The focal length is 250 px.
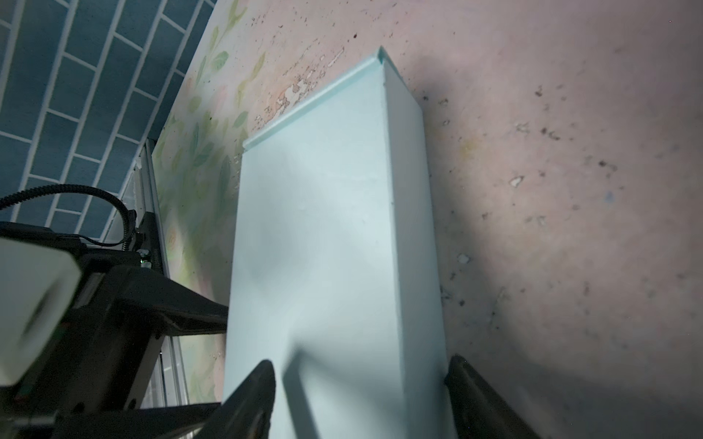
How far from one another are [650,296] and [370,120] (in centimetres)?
10.5

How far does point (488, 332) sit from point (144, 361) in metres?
0.198

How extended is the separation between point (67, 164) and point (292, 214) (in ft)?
2.013

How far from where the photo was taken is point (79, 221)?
52.5cm

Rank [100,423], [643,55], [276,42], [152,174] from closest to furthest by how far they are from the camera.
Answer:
[643,55] < [100,423] < [276,42] < [152,174]

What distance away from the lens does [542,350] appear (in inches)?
3.41

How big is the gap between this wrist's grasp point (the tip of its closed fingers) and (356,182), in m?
0.068

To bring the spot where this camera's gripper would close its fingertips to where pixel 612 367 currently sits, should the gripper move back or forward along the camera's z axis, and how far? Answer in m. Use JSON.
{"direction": "back", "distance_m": 0.018}

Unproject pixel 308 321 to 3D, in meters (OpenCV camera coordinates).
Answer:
(-0.019, 0.034, 0.098)

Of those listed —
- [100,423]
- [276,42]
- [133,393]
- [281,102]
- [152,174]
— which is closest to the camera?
[100,423]

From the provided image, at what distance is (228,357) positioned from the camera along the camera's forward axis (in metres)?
0.124

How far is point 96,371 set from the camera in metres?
0.122

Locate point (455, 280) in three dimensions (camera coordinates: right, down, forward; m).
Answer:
(0.043, 0.020, 0.108)

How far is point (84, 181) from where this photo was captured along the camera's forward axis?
1.583 ft

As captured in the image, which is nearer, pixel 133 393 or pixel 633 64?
pixel 633 64

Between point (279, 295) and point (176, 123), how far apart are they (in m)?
0.430

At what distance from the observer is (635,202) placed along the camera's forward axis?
0.080 m

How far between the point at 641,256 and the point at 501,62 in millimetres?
89

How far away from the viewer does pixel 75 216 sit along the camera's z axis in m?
0.515

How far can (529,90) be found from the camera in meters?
0.104

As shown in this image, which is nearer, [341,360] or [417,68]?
[341,360]

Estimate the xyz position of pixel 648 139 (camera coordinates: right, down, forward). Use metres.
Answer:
(0.095, -0.028, 0.080)

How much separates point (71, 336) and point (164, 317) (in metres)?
0.038

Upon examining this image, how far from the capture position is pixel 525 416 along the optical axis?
0.282 ft

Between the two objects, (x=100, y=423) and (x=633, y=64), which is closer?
(x=633, y=64)

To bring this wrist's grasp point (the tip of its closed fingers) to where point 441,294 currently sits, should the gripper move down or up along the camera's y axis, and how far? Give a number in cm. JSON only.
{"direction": "up", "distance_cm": 2.4}

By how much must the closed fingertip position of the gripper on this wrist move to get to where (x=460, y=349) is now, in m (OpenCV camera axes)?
(0.043, -0.004, 0.007)
